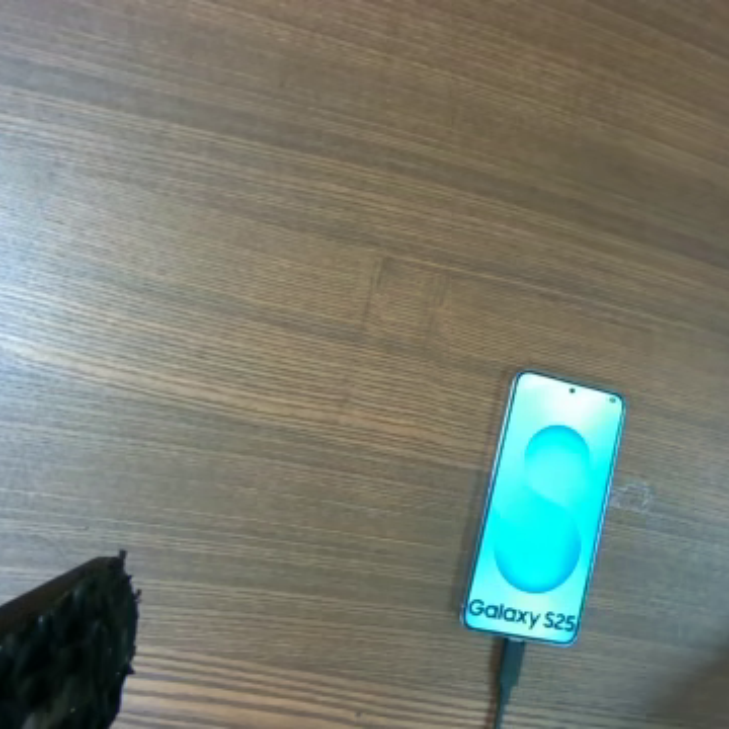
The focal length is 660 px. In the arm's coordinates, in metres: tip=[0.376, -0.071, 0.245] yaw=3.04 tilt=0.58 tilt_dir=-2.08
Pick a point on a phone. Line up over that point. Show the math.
Phone: at (561, 426)
Going straight down, the gripper lands at: (325, 463)
Error right in the picture ≈ 0.132 m
Error up in the picture ≈ 0.021 m
Picture right, in the arm's axes = (cos(yaw), sin(yaw)) = (cos(3.04), sin(3.04)) = (-0.995, 0.101)
Picture up, in the arm's axes = (-sin(yaw), cos(yaw)) = (-0.101, -0.995)
Move = error right * picture right + error up * picture up = 0.132 * (-0.995, 0.101) + 0.021 * (-0.101, -0.995) = (-0.133, -0.008) m
Target = tip + move = (0.376, -0.071) + (-0.133, -0.008) = (0.243, -0.079) m
Distance to move = sqrt((-0.133)^2 + (-0.008)^2) = 0.133 m
Lined up before the move (within 0.02 m)? 0.133 >= 0.02, so no
